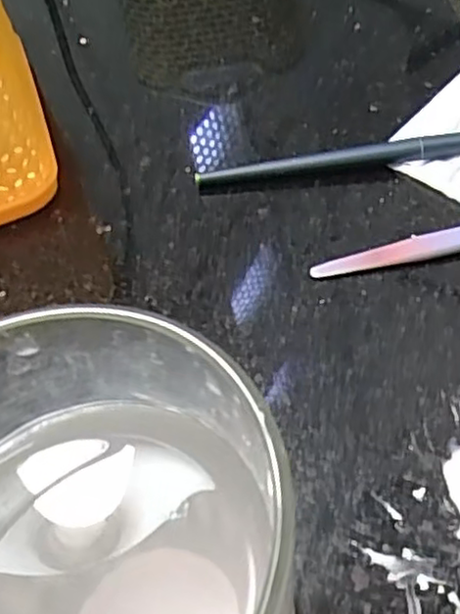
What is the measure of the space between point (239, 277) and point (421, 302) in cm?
6.0

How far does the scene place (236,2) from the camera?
388 millimetres

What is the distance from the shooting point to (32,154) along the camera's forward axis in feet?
0.82

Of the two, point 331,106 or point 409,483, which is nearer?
point 409,483

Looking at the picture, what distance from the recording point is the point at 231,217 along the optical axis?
246mm

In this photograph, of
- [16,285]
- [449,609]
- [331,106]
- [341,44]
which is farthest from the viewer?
[341,44]

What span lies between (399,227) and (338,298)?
0.122 ft

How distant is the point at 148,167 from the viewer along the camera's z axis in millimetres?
269

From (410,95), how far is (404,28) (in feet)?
0.16

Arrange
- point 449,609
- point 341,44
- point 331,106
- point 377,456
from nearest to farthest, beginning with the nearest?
point 449,609
point 377,456
point 331,106
point 341,44

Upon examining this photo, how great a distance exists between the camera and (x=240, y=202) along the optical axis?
0.25 meters

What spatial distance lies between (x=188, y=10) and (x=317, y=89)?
0.15 m

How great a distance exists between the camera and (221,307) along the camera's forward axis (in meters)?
0.22

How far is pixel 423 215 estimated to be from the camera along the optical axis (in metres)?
0.23

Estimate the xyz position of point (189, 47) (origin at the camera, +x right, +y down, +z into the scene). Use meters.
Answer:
(-0.024, -0.158, 0.410)

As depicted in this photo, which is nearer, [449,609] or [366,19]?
[449,609]

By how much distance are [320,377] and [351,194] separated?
75 mm

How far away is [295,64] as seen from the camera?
0.972 feet

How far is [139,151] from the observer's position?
10.90 inches

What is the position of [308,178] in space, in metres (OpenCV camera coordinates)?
(0.030, -0.048, 0.251)

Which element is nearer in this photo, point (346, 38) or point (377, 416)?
point (377, 416)

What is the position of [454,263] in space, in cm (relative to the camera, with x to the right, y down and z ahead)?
(7.4, -1.4, 21.8)
